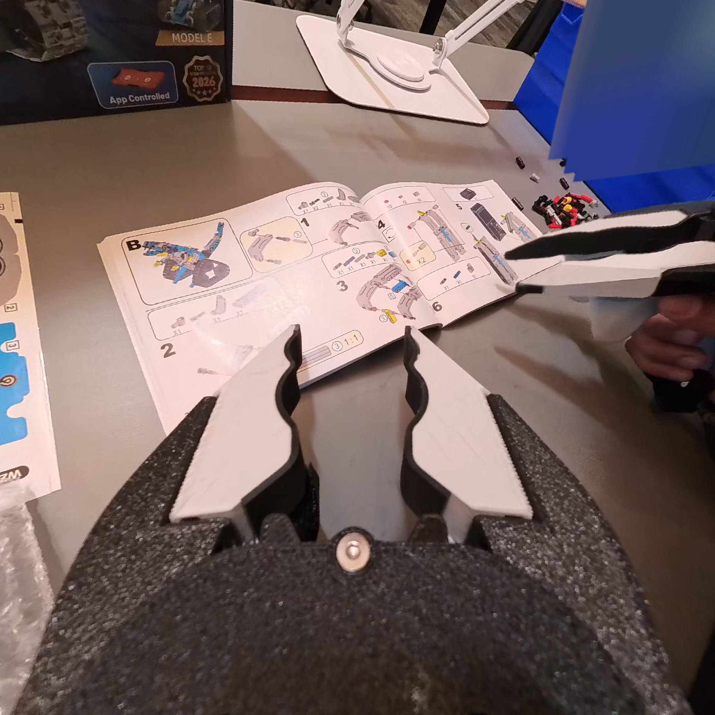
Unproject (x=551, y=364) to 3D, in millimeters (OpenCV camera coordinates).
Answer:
(154, 6, 238)

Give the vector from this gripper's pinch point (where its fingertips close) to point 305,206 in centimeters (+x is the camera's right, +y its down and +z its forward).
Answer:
(-3.5, -8.7, 4.9)

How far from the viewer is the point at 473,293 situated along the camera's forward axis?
0.229 meters

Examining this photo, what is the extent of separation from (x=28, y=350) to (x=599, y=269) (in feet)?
0.959

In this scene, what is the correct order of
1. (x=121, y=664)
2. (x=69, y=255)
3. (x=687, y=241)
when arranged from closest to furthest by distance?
(x=121, y=664), (x=69, y=255), (x=687, y=241)

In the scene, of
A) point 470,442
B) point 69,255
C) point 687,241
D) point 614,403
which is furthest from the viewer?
point 614,403

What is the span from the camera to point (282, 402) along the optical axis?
0.092 metres

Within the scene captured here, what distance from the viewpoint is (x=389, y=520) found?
155mm

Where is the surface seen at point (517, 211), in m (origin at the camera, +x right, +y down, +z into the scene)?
(0.168, -0.154, 0.315)

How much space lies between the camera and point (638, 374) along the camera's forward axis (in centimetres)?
26.6

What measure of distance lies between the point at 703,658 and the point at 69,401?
14.32 inches

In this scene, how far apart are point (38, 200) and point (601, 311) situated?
0.338 m

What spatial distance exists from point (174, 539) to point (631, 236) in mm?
278

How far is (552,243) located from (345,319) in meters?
0.157

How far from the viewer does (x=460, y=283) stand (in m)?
0.228

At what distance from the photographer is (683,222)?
182 millimetres

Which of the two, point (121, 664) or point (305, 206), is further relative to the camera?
point (305, 206)

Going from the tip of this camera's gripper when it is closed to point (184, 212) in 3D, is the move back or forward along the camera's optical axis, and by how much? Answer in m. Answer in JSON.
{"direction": "forward", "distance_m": 0.043}

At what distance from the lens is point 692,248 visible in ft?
0.524

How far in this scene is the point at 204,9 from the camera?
0.196 metres

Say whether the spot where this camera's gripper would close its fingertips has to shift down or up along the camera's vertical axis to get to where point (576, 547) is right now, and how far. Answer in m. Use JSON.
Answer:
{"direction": "down", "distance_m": 0.050}

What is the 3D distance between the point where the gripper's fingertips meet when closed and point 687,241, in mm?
221

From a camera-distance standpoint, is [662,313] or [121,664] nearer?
[121,664]

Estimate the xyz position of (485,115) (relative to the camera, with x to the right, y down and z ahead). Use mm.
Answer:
(167, -315, 391)

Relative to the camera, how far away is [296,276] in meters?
0.184

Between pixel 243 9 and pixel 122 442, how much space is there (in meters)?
0.457

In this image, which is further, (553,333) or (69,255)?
(553,333)
